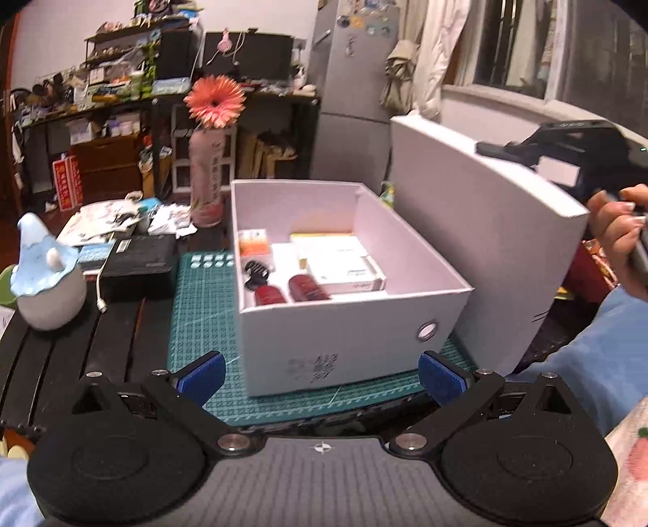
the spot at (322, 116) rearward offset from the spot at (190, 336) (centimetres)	124.3
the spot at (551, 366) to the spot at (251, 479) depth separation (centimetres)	30.1
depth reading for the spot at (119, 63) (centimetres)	118.7
